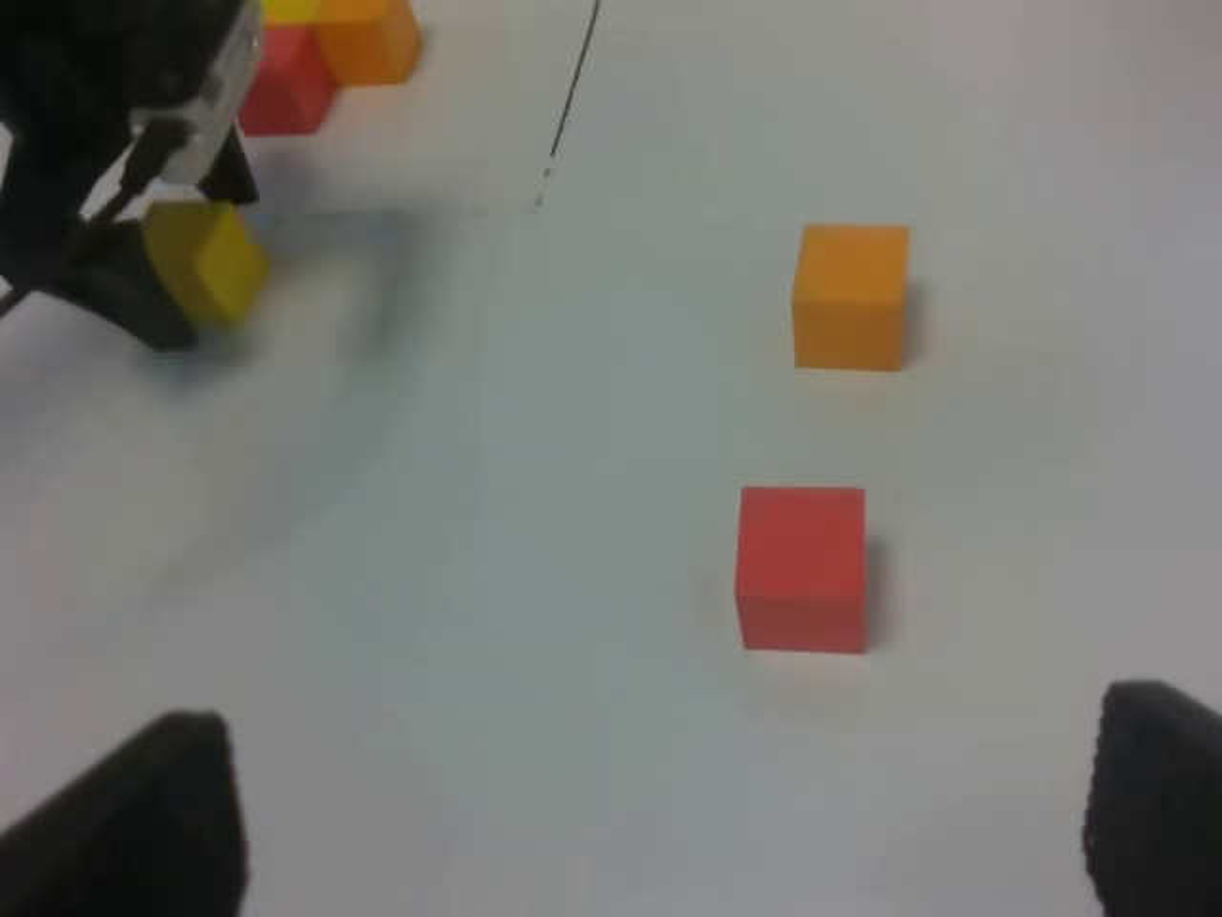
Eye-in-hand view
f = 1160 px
Does the orange cube at (x=850, y=287) measure less than 2 inches from side to side? (yes/no)
yes

Does the red block at (x=799, y=583) measure less than 0.6 inches from side to side? (yes/no)
no

distance the red block at (x=799, y=583) and the orange cube at (x=850, y=287)
Give it in inches. Roughly is fine. Tell me briefly.
Approximately 5 inches.

From the camera's point of view, which is nearer: the red block at (x=799, y=583) or the orange cube at (x=850, y=287)? Tell me briefly.
The red block is closer to the camera.

